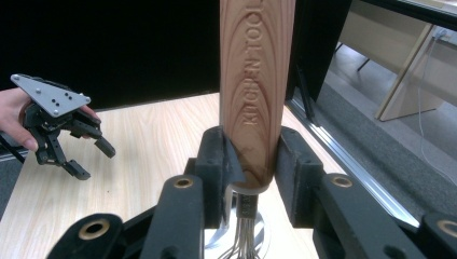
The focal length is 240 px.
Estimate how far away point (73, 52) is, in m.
0.791
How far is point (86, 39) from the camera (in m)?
0.779
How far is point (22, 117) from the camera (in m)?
0.352
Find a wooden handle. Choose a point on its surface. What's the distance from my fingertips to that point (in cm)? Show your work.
Where the fingertips would meet: pixel (246, 143), depth ≈ 11.2 cm
Wooden handle: pixel (255, 19), depth ≈ 7.5 cm
Ahead = object depth - fingertip depth = 7.5 - 11.2 = -3.7 cm
Right of the fingertips ≈ 0.0 cm
Down from the fingertips ≈ -4.2 cm
Distance = √(ahead² + right² + down²) = √((-3.7)² + 0.0² + (-4.2)²) = 5.6 cm
